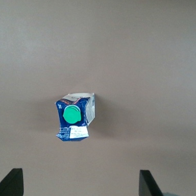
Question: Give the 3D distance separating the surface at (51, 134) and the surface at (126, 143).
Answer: I get 22.0cm.

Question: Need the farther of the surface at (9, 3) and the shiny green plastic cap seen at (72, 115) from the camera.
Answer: That would be the surface at (9, 3).

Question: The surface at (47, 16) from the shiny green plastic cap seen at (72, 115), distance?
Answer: ~31.9cm

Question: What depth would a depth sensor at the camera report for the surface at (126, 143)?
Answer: The camera is 56.8cm from the surface at (126, 143).

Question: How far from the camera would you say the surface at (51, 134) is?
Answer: Around 57.5cm.

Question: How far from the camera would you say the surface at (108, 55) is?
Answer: Its depth is about 54.2cm.

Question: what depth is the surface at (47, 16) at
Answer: About 53.6cm from the camera.

